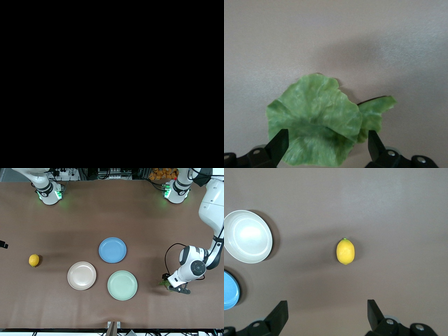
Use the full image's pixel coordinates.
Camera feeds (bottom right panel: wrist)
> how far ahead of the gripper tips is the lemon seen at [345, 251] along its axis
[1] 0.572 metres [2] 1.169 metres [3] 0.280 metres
[3] 0.280 metres
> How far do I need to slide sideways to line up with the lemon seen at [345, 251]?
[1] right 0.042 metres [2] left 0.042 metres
[1] right 0.042 metres
